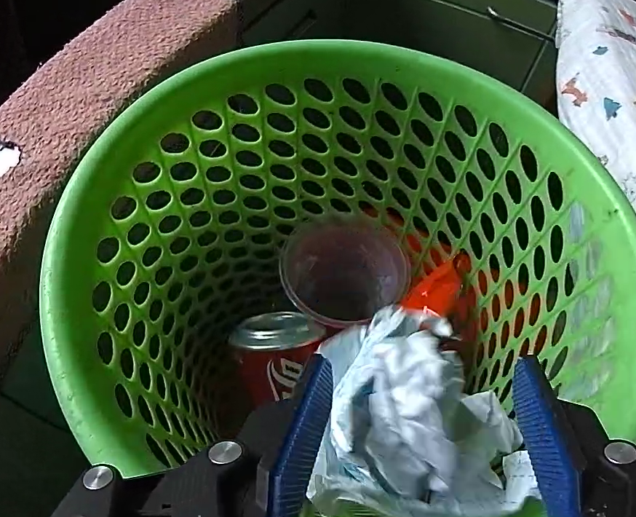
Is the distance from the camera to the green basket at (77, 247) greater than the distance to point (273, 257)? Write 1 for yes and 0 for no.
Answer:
0
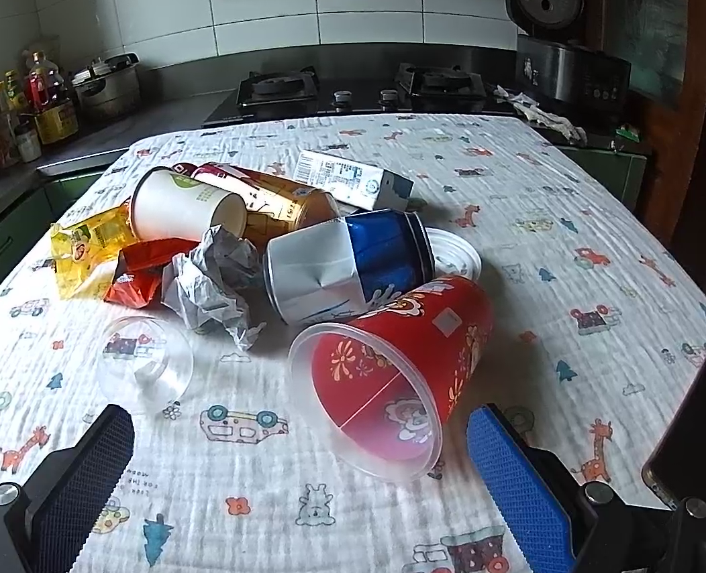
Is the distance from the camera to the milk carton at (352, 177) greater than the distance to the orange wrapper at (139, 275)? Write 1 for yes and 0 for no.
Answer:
1
